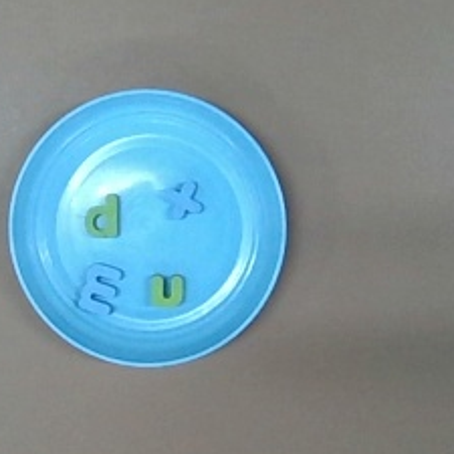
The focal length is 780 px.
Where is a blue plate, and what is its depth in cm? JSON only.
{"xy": [150, 227], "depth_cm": 58.3}
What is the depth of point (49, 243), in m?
0.583
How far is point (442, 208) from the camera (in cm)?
58.1
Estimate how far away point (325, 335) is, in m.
0.593
